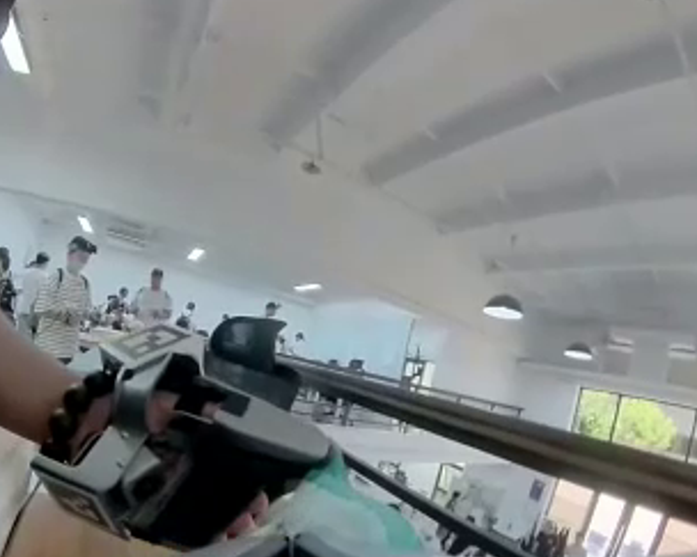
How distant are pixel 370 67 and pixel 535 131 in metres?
1.804

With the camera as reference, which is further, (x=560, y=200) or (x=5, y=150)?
(x=560, y=200)

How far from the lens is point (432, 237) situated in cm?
572.0

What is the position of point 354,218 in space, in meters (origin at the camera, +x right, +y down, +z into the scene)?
(0.089, -0.867, 5.140)

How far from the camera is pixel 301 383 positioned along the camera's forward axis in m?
0.967

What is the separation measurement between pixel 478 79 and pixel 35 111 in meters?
4.671

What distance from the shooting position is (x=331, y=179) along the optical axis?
487.3 centimetres

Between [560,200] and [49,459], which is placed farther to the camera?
[560,200]

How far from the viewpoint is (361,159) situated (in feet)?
16.298

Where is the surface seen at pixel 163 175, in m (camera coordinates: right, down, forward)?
(-2.194, -1.358, 3.920)

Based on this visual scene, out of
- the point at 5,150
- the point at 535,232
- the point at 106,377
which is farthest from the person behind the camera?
the point at 535,232

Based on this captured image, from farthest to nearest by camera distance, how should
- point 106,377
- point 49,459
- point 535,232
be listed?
point 535,232 > point 106,377 > point 49,459

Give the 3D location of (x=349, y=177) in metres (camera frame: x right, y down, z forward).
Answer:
(0.032, -1.427, 4.987)

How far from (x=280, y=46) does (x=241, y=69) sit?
21.36 inches

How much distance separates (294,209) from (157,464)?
4.753 meters

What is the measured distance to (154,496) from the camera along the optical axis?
16.1cm

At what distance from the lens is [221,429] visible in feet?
0.580

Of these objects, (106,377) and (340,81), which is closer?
(106,377)

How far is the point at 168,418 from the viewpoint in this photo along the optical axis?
0.596 feet

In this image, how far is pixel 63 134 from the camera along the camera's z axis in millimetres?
3216

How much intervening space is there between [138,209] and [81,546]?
441.2cm

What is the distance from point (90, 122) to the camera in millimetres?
3351

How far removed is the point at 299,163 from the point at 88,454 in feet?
15.784
